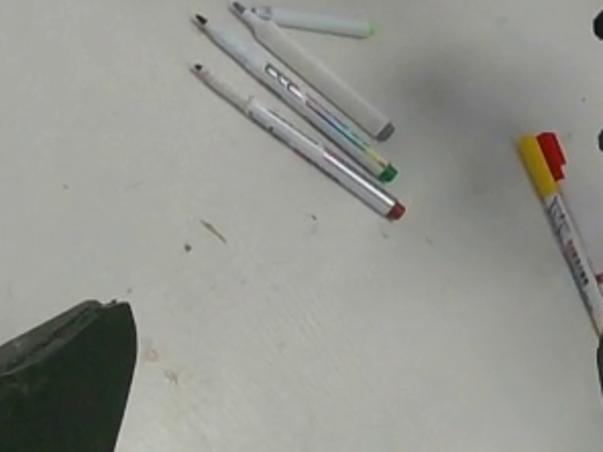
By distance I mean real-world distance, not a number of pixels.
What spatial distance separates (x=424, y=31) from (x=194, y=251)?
0.797ft

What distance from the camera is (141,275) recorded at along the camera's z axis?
13.62 inches

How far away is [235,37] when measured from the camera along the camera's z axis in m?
0.42

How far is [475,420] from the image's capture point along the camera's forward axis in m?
0.40

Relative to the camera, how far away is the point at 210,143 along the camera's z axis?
394 millimetres

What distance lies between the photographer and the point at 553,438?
0.42 m

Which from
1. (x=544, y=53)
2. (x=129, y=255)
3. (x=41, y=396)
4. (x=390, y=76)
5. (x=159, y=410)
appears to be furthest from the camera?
(x=544, y=53)

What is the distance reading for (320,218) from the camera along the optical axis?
0.41m

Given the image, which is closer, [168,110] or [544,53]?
[168,110]

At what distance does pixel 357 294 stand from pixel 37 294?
0.15m

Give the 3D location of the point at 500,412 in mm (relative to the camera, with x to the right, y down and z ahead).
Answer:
(103, 97, 408)

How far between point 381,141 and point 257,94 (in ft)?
0.25

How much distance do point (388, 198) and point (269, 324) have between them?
103 mm

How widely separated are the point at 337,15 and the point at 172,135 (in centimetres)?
14.5

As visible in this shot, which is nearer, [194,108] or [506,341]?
[194,108]

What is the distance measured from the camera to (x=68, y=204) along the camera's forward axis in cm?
34.4

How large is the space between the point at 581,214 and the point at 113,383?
0.43m

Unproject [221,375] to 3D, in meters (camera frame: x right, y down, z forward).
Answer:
(-0.034, 0.064, 0.343)

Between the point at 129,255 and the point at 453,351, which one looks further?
the point at 453,351

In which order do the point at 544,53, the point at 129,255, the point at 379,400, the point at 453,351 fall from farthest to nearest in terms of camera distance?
the point at 544,53 → the point at 453,351 → the point at 379,400 → the point at 129,255

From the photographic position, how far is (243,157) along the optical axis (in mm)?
400

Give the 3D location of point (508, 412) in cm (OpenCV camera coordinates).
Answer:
(10.8, 9.8, 41.2)

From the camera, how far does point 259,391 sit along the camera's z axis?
34.8cm
